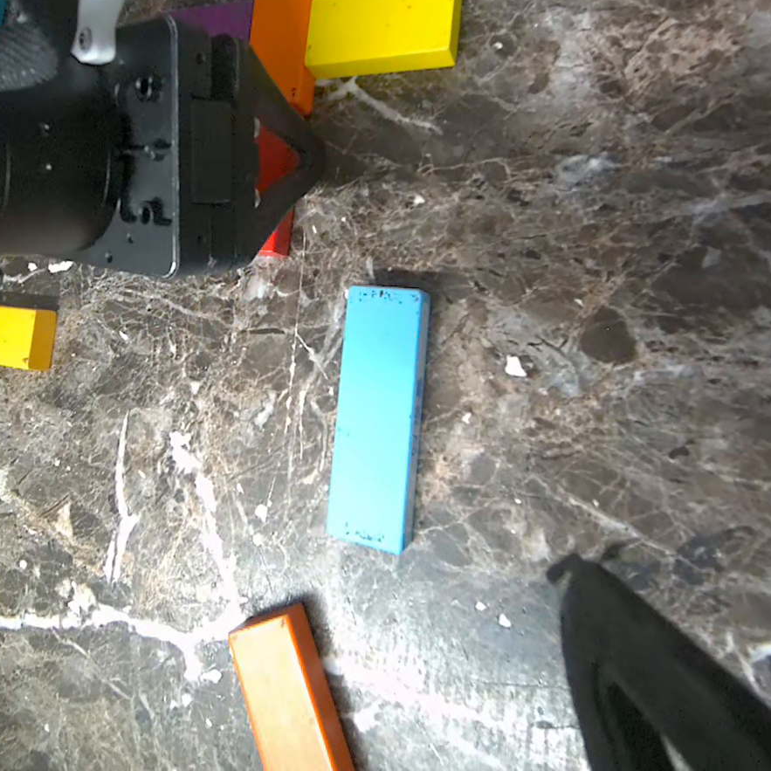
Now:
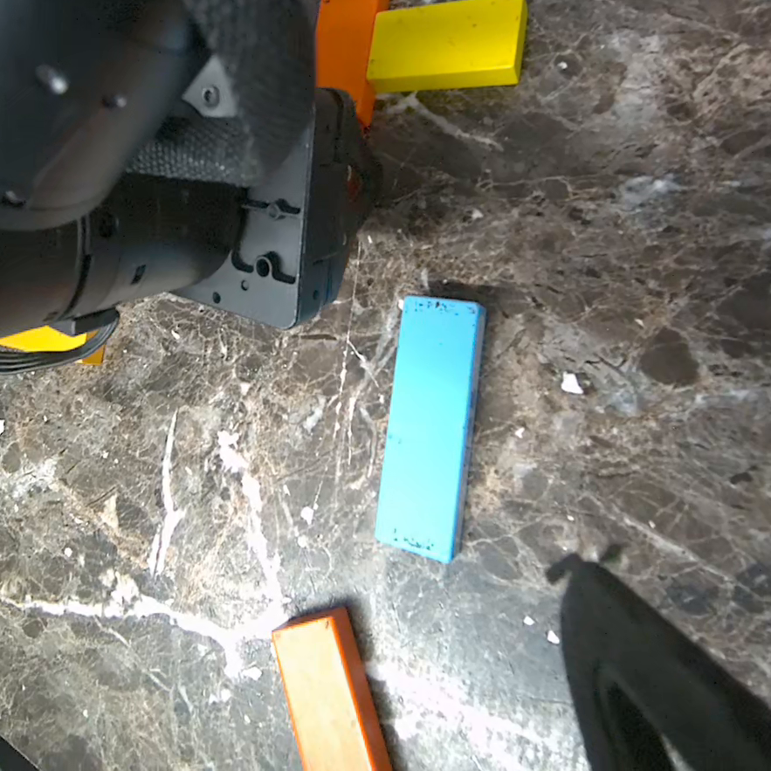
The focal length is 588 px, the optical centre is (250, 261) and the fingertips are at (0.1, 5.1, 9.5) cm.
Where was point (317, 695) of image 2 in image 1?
[276, 694]
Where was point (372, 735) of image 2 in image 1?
[331, 731]
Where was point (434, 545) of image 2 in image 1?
[385, 536]
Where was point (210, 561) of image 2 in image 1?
[167, 565]
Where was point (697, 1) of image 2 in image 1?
out of view
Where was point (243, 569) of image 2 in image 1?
[199, 571]
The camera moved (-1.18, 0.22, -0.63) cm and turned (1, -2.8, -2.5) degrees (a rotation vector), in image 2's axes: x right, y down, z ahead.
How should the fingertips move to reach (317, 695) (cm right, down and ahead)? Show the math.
In image 1: (276, 694)
Lens distortion: small
With the camera's turn undone = (276, 694) rotated by (-1, 2.8, 2.5) degrees = (286, 713)
Parallax in x = 286 - 317 = -31 px
Pixels from centre = 286 - 250 = 36 px
Depth = (focal length × move right - pixels from centre × move ahead) / parallax = (588 × (-1.18) - 36 × (-0.63)) / (-31) = (-693.84 - (-22.68)) / (-31) = -671.16 / (-31) = 21.7 cm
Right of the camera ≈ 2.5 cm
Down from the camera ≈ 15.0 cm
Offset = (right, down, depth) - fingertips = (2.5, 15.0, 21.7) - (0.1, 5.1, 9.5) = (2.4, 9.9, 12.2) cm
If I closed now, would that point be between the fingertips? no
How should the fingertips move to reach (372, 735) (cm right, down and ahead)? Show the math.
In image 1: (331, 731)
Lens distortion: small
With the camera's turn undone = (331, 731) rotated by (-1, 2.8, 2.5) degrees = (341, 755)
Parallax in x = 341 - 372 = -31 px
Pixels from centre = 341 - 250 = 91 px
Depth = (focal length × move right - pixels from centre × move ahead) / parallax = (588 × (-1.18) - 91 × (-0.63)) / (-31) = (-693.84 - (-57.33)) / (-31) = -636.51 / (-31) = 20.5 cm
Right of the camera ≈ 4.3 cm
Down from the camera ≈ 15.4 cm
Offset = (right, down, depth) - fingertips = (4.3, 15.4, 20.5) - (0.1, 5.1, 9.5) = (4.2, 10.3, 11.0) cm
If I closed now, would that point be between the fingertips? no
